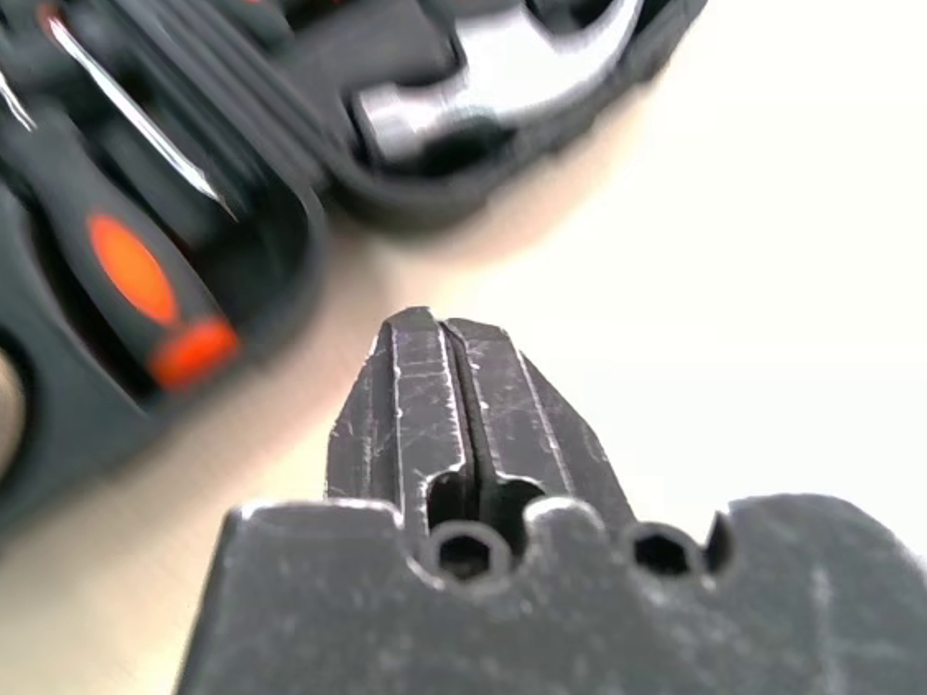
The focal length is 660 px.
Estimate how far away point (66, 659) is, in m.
0.143
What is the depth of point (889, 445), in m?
0.164
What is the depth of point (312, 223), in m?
0.160
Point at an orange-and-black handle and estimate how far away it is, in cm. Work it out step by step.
Pixel: (139, 280)
Opposite edges: (73, 274), (151, 219)
Apparent size = √((151 - 73)² + (274 - 219)²) = 95 px
Actual size ≈ 2.3 cm
Distance = focal length × actual size / apparent size = 660 × 2.3 / 95 = 16.0 cm
